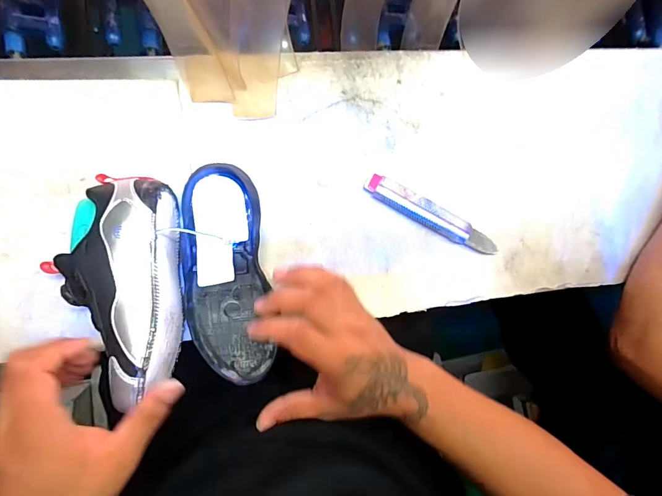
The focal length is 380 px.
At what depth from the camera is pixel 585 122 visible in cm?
45.2

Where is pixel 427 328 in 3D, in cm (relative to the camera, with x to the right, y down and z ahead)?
(28.8, 23.9, 112.5)

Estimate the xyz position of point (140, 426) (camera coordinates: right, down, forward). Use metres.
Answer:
(-0.142, 0.134, 0.283)

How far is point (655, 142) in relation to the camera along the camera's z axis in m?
0.457

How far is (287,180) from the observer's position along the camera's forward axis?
404 mm

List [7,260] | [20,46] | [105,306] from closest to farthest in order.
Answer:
1. [105,306]
2. [7,260]
3. [20,46]

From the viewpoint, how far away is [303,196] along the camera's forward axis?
1.332ft

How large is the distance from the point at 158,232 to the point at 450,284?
0.305 metres

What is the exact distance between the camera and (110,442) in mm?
270

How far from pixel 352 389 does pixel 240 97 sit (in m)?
0.310

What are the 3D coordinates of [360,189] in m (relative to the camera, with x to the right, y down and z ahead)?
(0.032, -0.064, 0.412)

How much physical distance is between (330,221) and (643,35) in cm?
53.6

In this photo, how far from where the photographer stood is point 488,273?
432 millimetres

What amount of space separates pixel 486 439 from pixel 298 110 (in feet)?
1.221

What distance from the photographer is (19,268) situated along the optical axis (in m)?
0.357

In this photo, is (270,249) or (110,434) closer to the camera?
(110,434)

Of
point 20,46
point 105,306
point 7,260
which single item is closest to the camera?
point 105,306

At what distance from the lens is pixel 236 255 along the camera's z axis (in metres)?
0.376

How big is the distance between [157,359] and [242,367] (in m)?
0.081

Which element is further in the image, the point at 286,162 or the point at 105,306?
the point at 286,162

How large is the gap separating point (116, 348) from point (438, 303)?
0.314 m

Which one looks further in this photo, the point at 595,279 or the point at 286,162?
the point at 595,279

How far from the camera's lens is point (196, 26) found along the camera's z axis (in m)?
0.323
